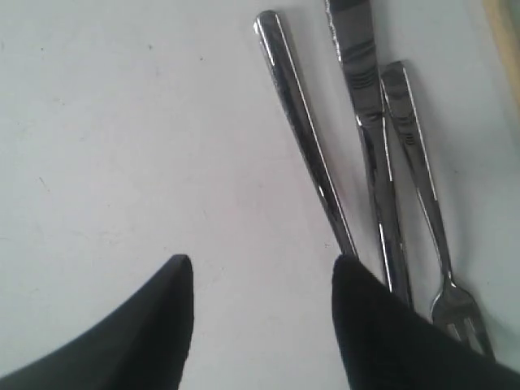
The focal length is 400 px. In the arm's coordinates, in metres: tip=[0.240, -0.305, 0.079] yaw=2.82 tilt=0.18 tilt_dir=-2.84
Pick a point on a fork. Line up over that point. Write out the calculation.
Fork: at (423, 186)
Spot straight below the gripper: (245, 222)
Gap right in the picture: about 0.075 m
Gap up in the picture: about 0.015 m
Picture right, in the arm's axes = (cos(yaw), sin(yaw)) = (cos(2.82), sin(2.82)) = (-0.949, 0.316)
Picture up, in the arm's axes = (-sin(yaw), cos(yaw)) = (-0.316, -0.949)
Move = gap right * picture right + gap up * picture up = 0.075 * (-0.949, 0.316) + 0.015 * (-0.316, -0.949) = (-0.076, 0.009) m
New position = tip + move = (0.240, -0.305) + (-0.076, 0.009) = (0.164, -0.296) m
Distance to move = sqrt((-0.076)^2 + 0.009^2) = 0.077 m
Lined up before the move (within 0.02 m)? 0.077 >= 0.02, so no
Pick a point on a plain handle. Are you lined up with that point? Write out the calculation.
Plain handle: at (304, 130)
Spot straight below the gripper: (245, 222)
Gap right in the picture: about 0.024 m
Gap up in the picture: about 0.040 m
Picture right, in the arm's axes = (cos(yaw), sin(yaw)) = (cos(2.82), sin(2.82)) = (-0.949, 0.316)
Picture up, in the arm's axes = (-sin(yaw), cos(yaw)) = (-0.316, -0.949)
Move = gap right * picture right + gap up * picture up = 0.024 * (-0.949, 0.316) + 0.040 * (-0.316, -0.949) = (-0.035, -0.030) m
New position = tip + move = (0.240, -0.305) + (-0.035, -0.030) = (0.205, -0.335) m
Distance to move = sqrt((-0.035)^2 + (-0.030)^2) = 0.046 m
Lined up (within 0.02 m)? 0.046 >= 0.02, so no
